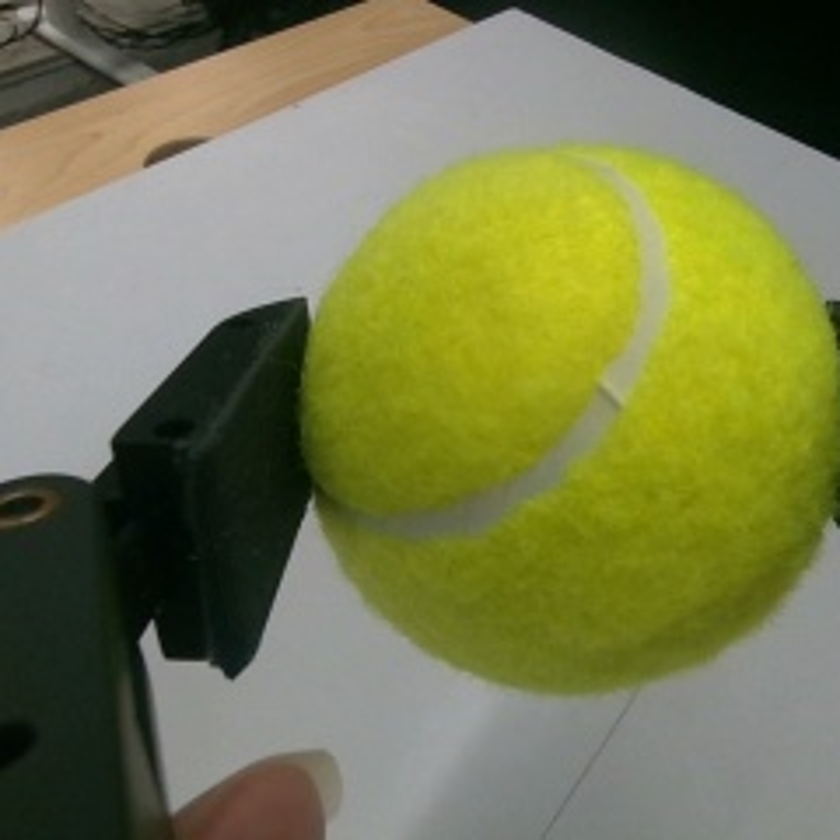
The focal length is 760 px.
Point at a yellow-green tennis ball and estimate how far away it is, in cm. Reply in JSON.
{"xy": [568, 411], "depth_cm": 7.9}
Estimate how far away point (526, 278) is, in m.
0.082
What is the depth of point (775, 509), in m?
0.085
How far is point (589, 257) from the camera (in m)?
0.082
